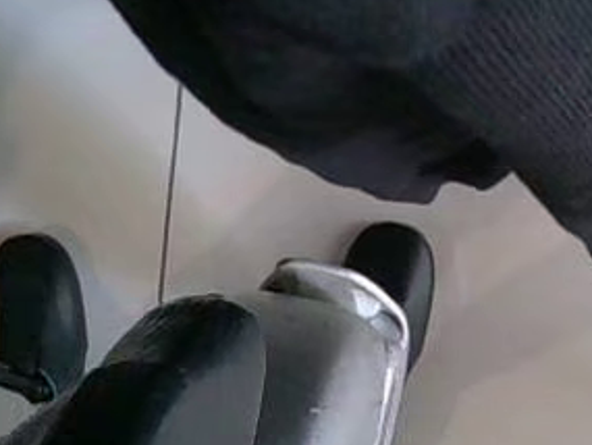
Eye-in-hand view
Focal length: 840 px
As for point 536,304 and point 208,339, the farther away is point 536,304.
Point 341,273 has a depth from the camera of 355 mm.
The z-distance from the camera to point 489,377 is 587 mm.
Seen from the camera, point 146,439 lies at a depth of 69 mm.
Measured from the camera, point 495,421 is 588 mm away.
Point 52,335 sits 622 mm from the camera.
